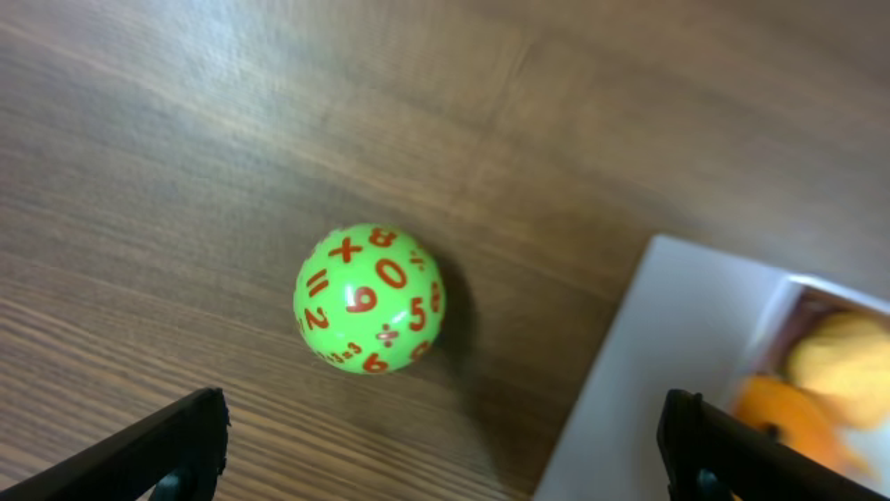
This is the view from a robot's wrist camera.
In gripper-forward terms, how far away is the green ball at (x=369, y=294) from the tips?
78 mm
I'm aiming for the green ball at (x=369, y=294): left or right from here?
left
